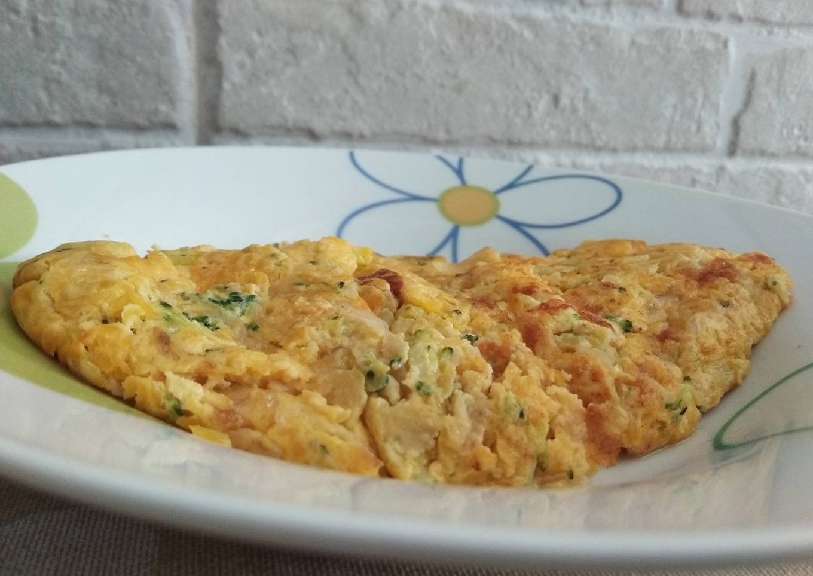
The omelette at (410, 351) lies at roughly 26.6 centimetres from the camera.
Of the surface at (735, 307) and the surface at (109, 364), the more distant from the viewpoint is the surface at (735, 307).
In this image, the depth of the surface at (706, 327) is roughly 29.2 centimetres.
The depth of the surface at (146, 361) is 25.6 centimetres.
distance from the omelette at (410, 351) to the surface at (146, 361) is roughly 6.1 centimetres
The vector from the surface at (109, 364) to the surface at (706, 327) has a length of 15.0 centimetres.
